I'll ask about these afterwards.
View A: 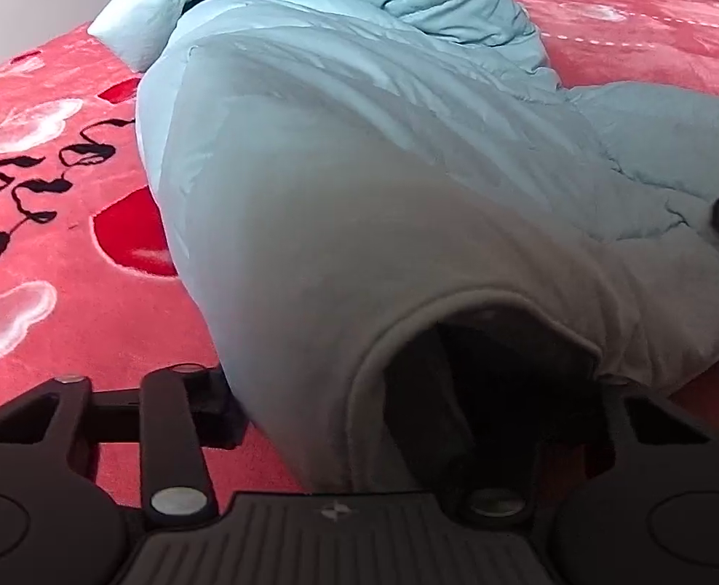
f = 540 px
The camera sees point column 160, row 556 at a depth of 5.5 centimetres.
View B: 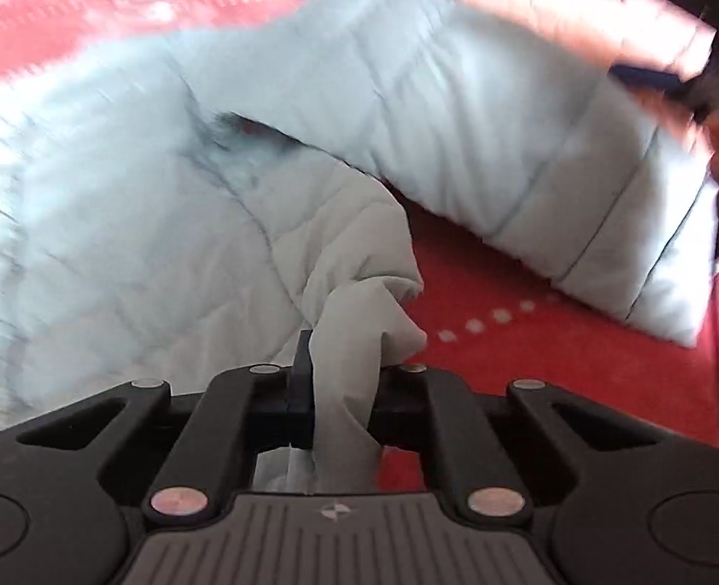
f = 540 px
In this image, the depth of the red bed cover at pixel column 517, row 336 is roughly 28.6 centimetres.
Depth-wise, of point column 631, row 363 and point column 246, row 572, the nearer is point column 246, row 572.
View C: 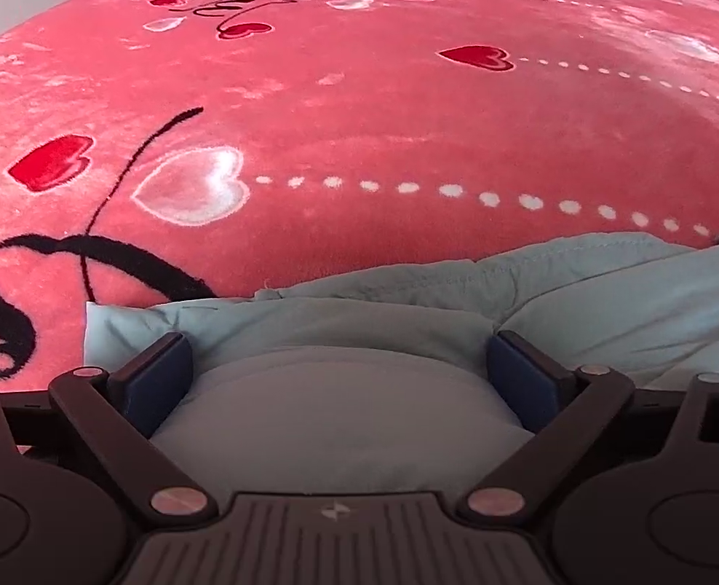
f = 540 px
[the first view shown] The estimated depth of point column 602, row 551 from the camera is 5.4 centimetres.
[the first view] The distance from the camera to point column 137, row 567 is 5.3 centimetres.
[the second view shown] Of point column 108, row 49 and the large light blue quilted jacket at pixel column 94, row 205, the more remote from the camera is point column 108, row 49.
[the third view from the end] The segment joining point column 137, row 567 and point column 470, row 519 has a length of 4.0 centimetres.
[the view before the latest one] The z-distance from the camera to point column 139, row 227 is 29.2 centimetres.
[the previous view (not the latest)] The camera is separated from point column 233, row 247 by 29.1 centimetres.
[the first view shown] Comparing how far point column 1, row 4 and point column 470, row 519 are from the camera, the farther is point column 1, row 4.
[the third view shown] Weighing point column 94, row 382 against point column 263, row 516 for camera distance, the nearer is point column 263, row 516.
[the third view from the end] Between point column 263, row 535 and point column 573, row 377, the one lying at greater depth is point column 573, row 377.
